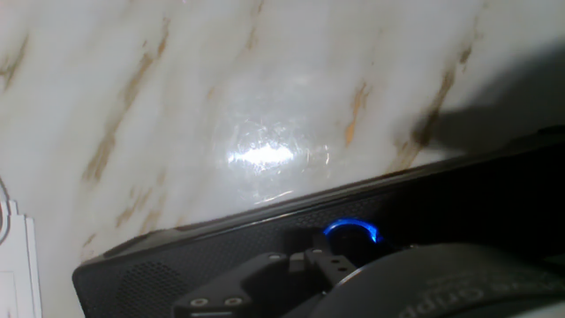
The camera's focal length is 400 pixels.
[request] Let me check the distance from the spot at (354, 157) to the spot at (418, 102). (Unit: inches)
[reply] 2.2 in
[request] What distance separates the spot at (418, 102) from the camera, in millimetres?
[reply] 265 mm
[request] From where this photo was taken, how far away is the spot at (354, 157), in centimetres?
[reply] 27.2 cm
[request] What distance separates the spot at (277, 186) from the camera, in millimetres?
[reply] 278 mm
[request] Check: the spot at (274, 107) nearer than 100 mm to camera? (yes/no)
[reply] no
